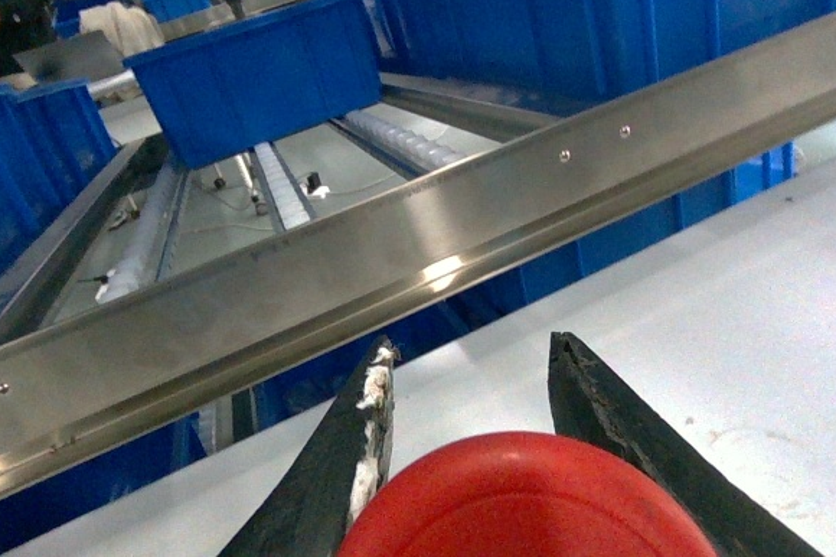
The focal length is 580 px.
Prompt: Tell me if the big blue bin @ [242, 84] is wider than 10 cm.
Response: Yes.

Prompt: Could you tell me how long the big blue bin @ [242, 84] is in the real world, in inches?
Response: Approximately 12.6 in.

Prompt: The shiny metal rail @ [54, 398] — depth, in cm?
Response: Approximately 36.6 cm.

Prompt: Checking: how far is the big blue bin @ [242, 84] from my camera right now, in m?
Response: Approximately 0.808 m.

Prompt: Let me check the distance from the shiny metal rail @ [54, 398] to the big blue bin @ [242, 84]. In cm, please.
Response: Approximately 53.8 cm.

